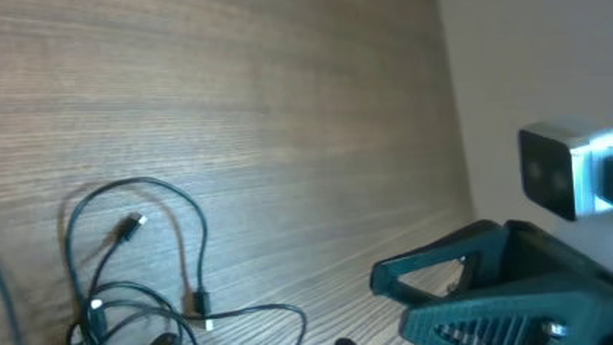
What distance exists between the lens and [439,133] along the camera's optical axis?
2.733 ft

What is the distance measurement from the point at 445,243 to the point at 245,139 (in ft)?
0.743

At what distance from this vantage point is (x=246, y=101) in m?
0.443

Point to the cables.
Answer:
(132, 315)

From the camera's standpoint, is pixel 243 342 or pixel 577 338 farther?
pixel 243 342

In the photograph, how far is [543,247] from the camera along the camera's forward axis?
0.244 metres

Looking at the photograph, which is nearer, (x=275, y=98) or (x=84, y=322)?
(x=84, y=322)

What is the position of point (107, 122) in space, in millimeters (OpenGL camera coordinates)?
(-139, 35, -321)

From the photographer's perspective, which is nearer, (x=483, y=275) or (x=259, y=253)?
(x=483, y=275)

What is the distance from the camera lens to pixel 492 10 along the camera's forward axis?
0.878 meters

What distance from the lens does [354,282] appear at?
0.551 metres

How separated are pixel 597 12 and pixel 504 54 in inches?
5.65

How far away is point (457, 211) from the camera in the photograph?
84.9 centimetres

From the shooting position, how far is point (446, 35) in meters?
0.926

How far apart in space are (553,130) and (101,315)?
0.281 m

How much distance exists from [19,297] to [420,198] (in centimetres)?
58.6

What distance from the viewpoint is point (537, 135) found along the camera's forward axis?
9.34 inches

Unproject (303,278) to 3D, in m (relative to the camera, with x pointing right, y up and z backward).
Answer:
(-0.004, -0.106, -0.473)
